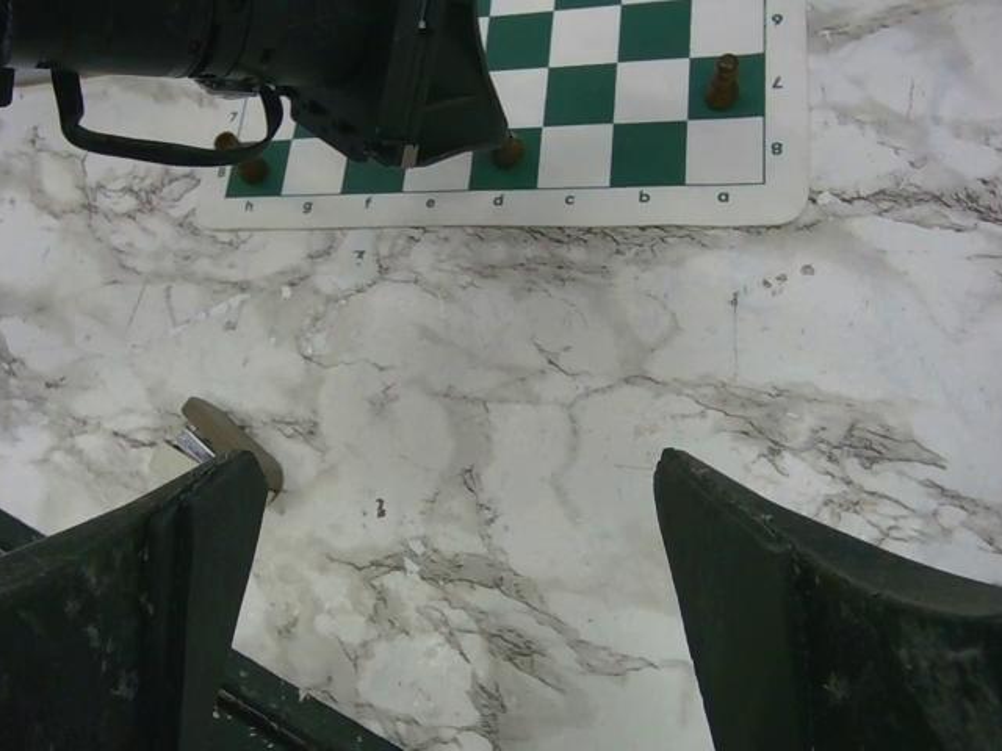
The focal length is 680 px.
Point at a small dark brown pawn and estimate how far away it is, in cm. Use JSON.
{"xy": [722, 93], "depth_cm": 33.1}
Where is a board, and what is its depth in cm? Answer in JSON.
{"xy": [639, 160], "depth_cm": 34.4}
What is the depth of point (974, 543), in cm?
27.2
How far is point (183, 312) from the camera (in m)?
0.388
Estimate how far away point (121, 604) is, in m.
0.092
